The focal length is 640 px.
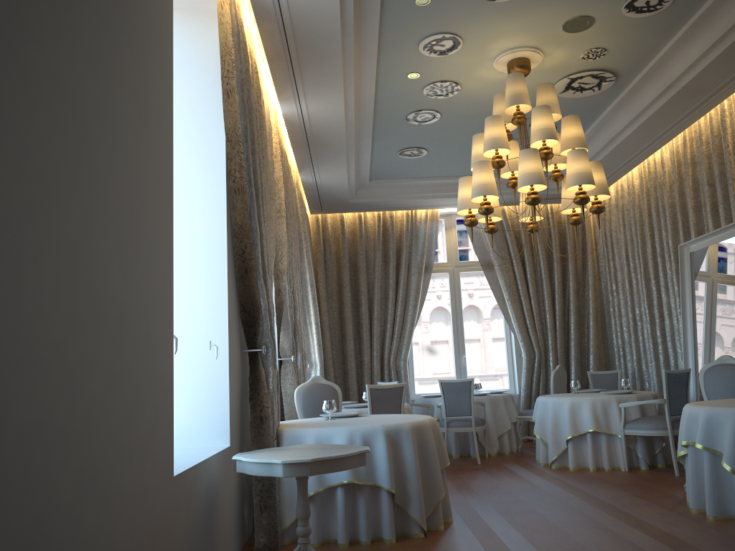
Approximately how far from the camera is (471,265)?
11555 millimetres

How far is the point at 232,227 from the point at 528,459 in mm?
5571

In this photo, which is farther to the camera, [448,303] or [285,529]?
[448,303]

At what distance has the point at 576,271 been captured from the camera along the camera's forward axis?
1109cm

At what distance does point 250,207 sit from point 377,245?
639 cm

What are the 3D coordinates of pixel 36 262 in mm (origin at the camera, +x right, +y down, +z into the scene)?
(-940, -38, 1807)

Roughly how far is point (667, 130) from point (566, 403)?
12.0ft

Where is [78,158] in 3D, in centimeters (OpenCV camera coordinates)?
(-96, -39, 212)

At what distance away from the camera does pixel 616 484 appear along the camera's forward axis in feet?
21.0

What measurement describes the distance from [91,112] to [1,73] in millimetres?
582

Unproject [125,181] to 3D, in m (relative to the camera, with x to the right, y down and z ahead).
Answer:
(-0.97, -0.38, 2.56)

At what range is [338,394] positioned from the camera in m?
6.59

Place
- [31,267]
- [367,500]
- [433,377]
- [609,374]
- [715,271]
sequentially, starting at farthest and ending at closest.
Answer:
[433,377] > [609,374] > [715,271] > [367,500] > [31,267]

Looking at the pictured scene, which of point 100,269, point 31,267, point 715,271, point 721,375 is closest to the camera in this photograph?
point 31,267

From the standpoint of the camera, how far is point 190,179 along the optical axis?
4.68 m

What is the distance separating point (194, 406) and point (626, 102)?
6094 mm

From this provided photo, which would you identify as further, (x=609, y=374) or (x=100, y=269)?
(x=609, y=374)

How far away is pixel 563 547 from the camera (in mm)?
4246

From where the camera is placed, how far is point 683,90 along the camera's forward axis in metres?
6.84

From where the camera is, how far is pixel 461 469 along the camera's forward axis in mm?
7880

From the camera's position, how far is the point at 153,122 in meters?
2.98

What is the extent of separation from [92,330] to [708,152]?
7.75 m

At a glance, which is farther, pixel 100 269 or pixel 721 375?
pixel 721 375
